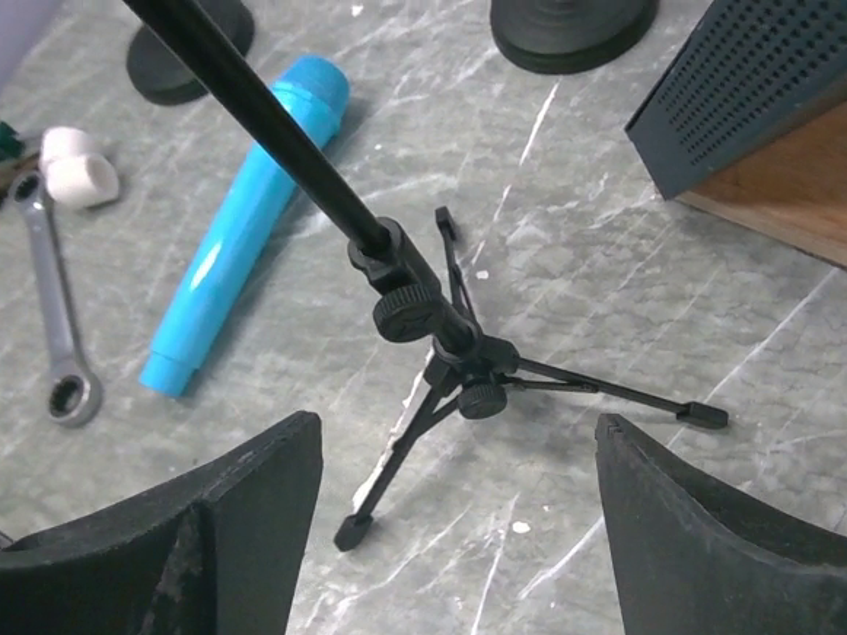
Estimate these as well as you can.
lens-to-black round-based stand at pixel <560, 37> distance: 39 centimeters
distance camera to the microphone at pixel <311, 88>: 40 centimeters
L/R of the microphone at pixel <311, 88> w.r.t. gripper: left
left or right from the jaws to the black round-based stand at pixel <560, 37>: right
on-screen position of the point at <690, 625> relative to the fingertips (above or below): below
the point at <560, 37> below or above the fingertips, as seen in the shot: above
